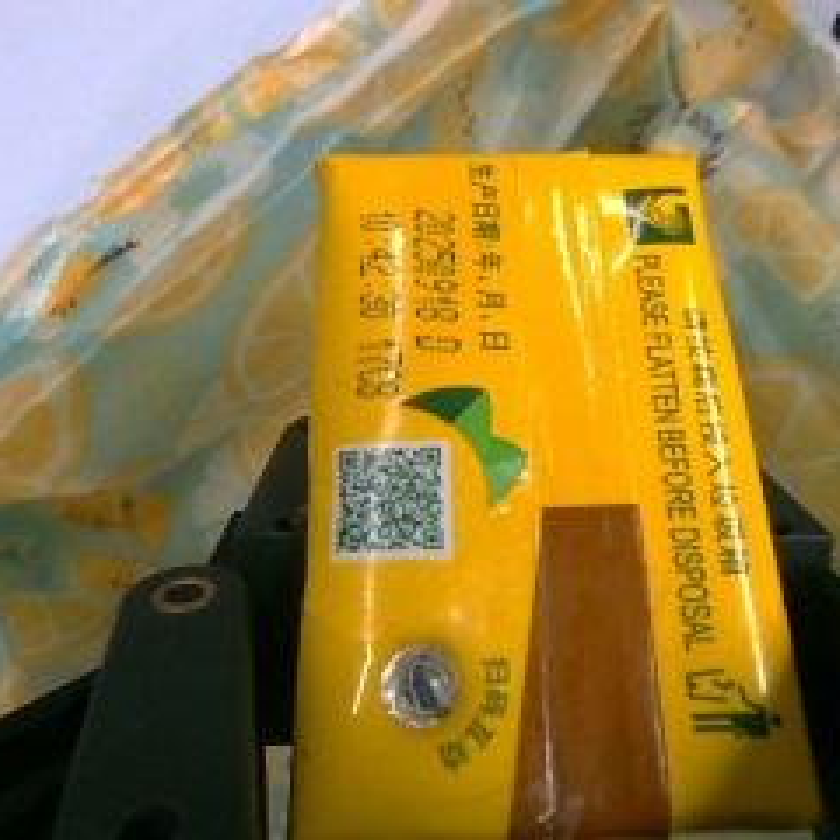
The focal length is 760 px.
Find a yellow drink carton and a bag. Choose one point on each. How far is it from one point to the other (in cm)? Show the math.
Yellow drink carton: at (540, 509), depth ≈ 7.2 cm
Bag: at (110, 404), depth ≈ 12.9 cm
Offset in the image plane ≈ 6.6 cm
Depth offset = 12.9 - 7.2 = 5.7 cm
Straight-line distance = √(offset in the image plane² + depth offset²) = √(6.6² + 5.7²) = 8.7 cm
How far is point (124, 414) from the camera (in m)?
0.133
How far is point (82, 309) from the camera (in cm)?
16.6
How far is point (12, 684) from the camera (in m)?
0.105
